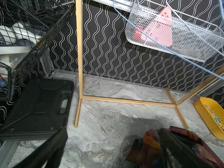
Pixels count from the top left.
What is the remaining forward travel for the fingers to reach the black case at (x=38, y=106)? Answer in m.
About 0.214 meters.

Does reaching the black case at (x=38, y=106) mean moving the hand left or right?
Left.

